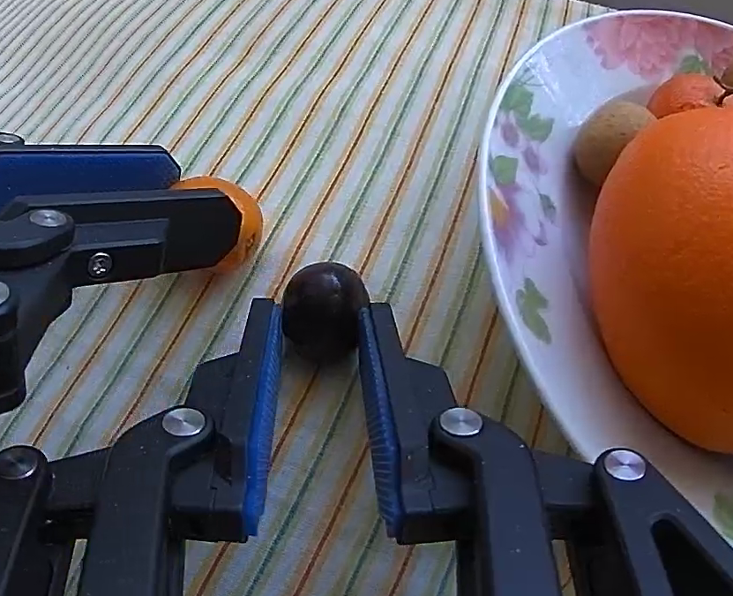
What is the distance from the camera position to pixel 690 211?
8.4cm

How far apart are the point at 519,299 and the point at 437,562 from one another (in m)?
0.060

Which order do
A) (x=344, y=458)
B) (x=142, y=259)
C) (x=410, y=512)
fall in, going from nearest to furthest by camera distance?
1. (x=410, y=512)
2. (x=142, y=259)
3. (x=344, y=458)

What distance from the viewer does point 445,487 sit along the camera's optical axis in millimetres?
76

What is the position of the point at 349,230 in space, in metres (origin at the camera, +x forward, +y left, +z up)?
(0.152, 0.005, 0.019)

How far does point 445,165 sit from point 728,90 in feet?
0.300

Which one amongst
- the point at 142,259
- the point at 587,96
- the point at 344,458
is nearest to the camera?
the point at 142,259

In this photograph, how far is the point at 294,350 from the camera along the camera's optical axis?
0.135 metres

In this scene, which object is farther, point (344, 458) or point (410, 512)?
point (344, 458)

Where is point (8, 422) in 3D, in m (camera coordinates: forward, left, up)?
(0.121, 0.093, -0.039)

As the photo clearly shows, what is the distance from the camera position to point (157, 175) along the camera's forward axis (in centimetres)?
13.6

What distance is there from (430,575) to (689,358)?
2.70 inches

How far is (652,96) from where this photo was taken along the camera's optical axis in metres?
0.144

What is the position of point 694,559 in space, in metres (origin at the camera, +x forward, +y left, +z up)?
(0.059, -0.045, -0.039)

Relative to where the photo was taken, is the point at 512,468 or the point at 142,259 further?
the point at 142,259

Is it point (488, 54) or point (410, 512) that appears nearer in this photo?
point (410, 512)

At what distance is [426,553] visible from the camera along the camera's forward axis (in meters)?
0.112

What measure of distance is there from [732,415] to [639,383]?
0.85 inches

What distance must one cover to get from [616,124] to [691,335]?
68 mm

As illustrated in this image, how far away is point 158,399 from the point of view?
0.421 feet

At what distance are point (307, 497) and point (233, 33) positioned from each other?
0.173m

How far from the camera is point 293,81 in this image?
7.12 inches

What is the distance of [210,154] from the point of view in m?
0.165
